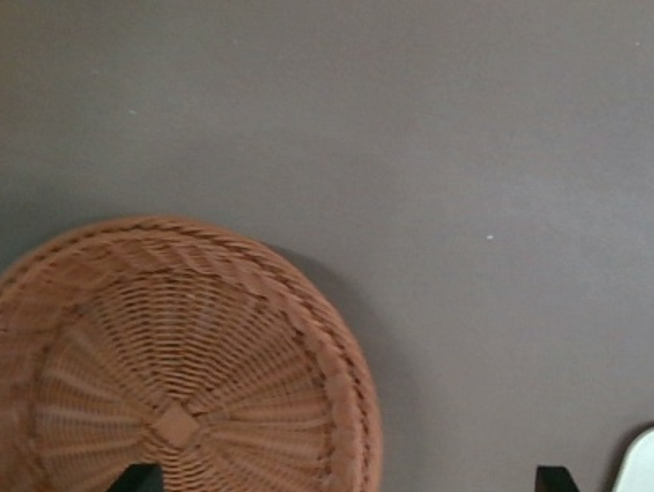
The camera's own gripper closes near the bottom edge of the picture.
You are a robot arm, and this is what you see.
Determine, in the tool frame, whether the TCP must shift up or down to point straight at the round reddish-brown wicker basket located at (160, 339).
down
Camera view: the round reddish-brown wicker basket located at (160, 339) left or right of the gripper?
left
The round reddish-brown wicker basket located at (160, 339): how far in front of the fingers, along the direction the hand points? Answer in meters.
0.275 meters
